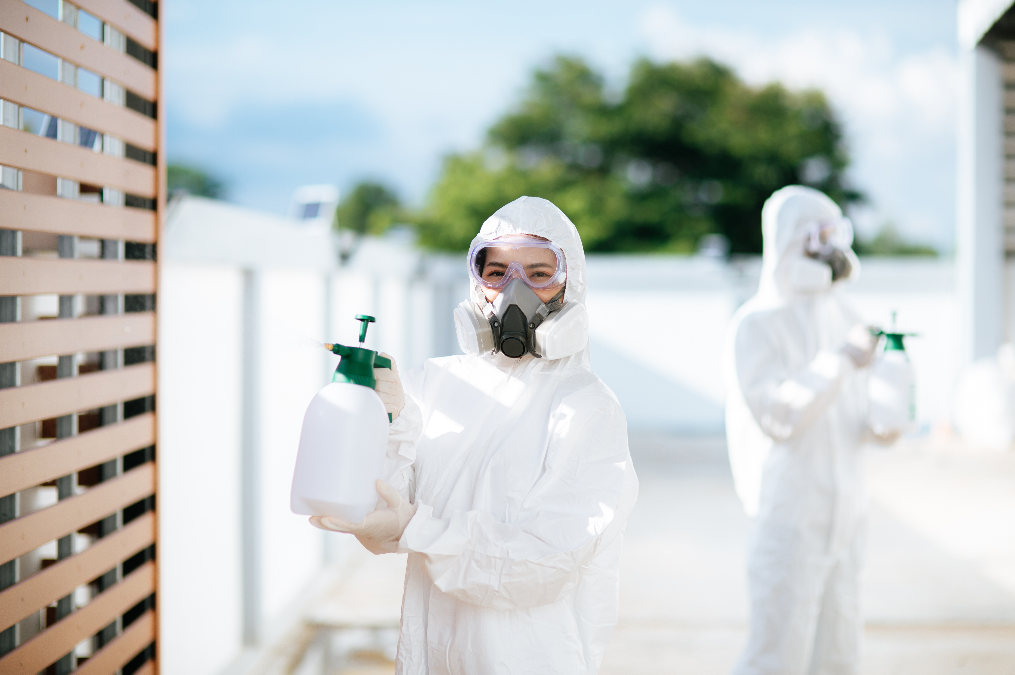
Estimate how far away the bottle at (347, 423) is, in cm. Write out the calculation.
Edges: (359, 347), (330, 516)
Physical size ≈ 23.9 cm
Size in pixels = sqrt((359 - 330)^2 + (516 - 347)^2) = 171 px
Focal length ≈ 2390 px
Depth = focal length * physical size / size in pixels = 2390 * 23.9 / 171 = 334.0 cm
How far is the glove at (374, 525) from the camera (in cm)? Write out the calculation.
Edges: (310, 516), (389, 552)
Physical size ≈ 12.0 cm
Size in pixels = sqrt((389 - 310)^2 + (552 - 516)^2) = 87 px
Depth = focal length * physical size / size in pixels = 2390 * 12.0 / 87 = 329.7 cm
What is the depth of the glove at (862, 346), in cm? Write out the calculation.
Edges: (873, 328), (855, 365)
Physical size ≈ 9.4 cm
Size in pixels = sqrt((873 - 855)^2 + (365 - 328)^2) = 41 px
Depth = focal length * physical size / size in pixels = 2390 * 9.4 / 41 = 548.0 cm
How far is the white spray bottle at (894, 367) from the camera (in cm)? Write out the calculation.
Edges: (893, 311), (890, 438)
Physical size ≈ 29.1 cm
Size in pixels = sqrt((893 - 890)^2 + (438 - 311)^2) = 127 px
Depth = focal length * physical size / size in pixels = 2390 * 29.1 / 127 = 547.6 cm
